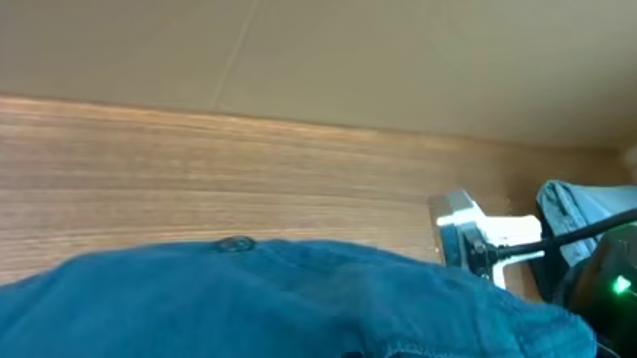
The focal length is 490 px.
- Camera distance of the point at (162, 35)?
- roughly 443 mm
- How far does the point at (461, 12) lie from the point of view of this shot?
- roughly 471 mm
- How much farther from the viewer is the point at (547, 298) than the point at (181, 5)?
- roughly 176 mm
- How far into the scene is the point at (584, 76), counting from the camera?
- roughly 606 mm
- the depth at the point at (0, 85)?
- roughly 468 mm
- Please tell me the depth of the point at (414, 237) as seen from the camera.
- roughly 570 mm
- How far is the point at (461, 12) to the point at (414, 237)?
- roughly 253 mm
